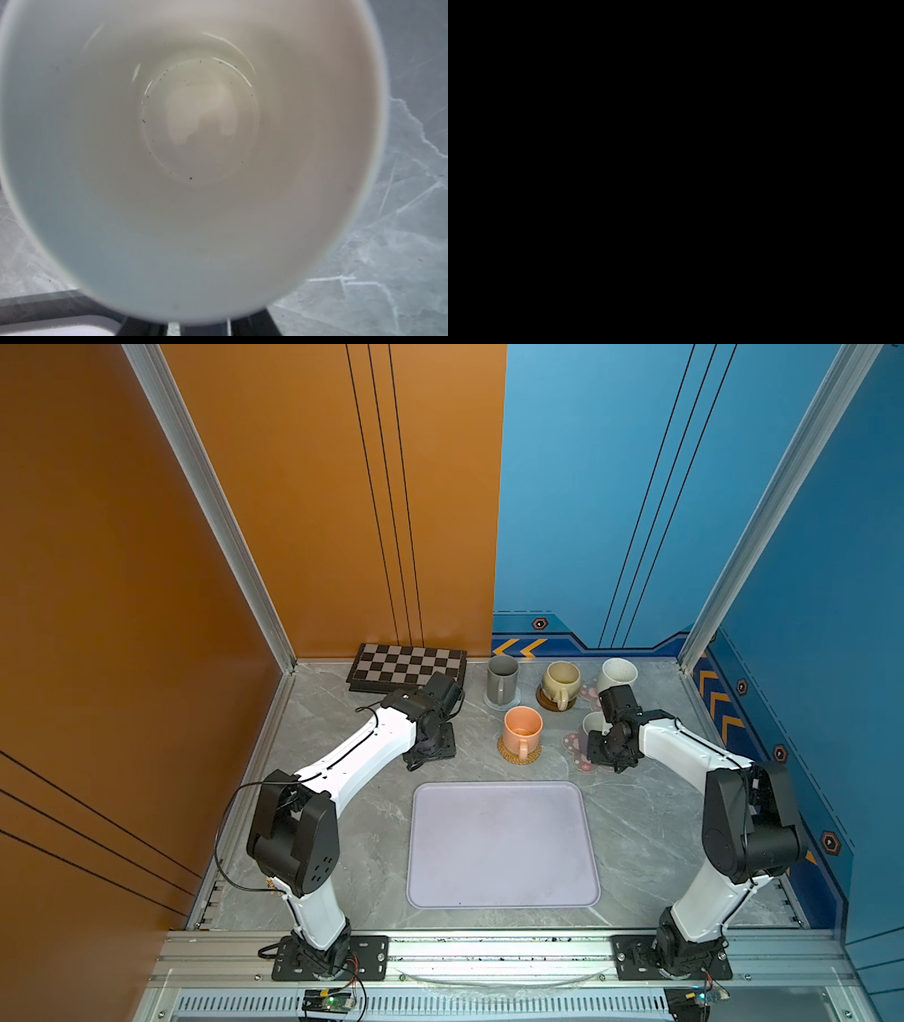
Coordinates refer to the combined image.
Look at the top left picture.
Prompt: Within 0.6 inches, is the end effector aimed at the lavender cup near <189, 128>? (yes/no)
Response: no

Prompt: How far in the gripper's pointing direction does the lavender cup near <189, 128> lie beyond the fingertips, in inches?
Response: 2.2 inches

